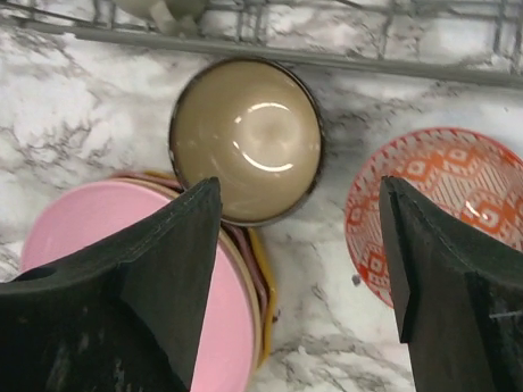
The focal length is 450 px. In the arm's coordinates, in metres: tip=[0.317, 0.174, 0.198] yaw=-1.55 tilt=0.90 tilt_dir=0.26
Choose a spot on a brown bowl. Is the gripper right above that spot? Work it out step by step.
Brown bowl: pixel (246, 130)
Spot straight below the gripper: (372, 161)
Offset right in the image ~ -0.107 m
Offset up in the image ~ 0.021 m
Image right, in the arm's axes = (cos(yaw), sin(yaw)) = (cos(-1.55), sin(-1.55)) = (0.021, -1.000)
Image up, in the arm's axes = (-sin(yaw), cos(yaw)) = (1.000, 0.021)
Move = offset right * image right + offset up * image up = -0.107 * (0.021, -1.000) + 0.021 * (1.000, 0.021) = (0.019, 0.107) m
Goal = tip + move = (0.317, 0.174) + (0.019, 0.107) = (0.336, 0.281) m
Distance to move = sqrt(0.019**2 + 0.107**2) = 0.109 m
Lined up (within 0.02 m)? 0.109 >= 0.02, so no
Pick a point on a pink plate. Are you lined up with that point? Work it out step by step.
Pink plate: pixel (97, 209)
Spot straight below the gripper: (372, 161)
Offset right in the image ~ -0.208 m
Offset up in the image ~ -0.036 m
Image right, in the arm's axes = (cos(yaw), sin(yaw)) = (cos(-1.55), sin(-1.55)) = (0.021, -1.000)
Image up, in the arm's axes = (-sin(yaw), cos(yaw)) = (1.000, 0.021)
Move = offset right * image right + offset up * image up = -0.208 * (0.021, -1.000) + (-0.036) * (1.000, 0.021) = (-0.040, 0.207) m
Goal = tip + move = (0.317, 0.174) + (-0.040, 0.207) = (0.277, 0.381) m
Distance to move = sqrt((-0.040)**2 + 0.207**2) = 0.211 m
Lined up (within 0.02 m)? 0.211 >= 0.02, so no
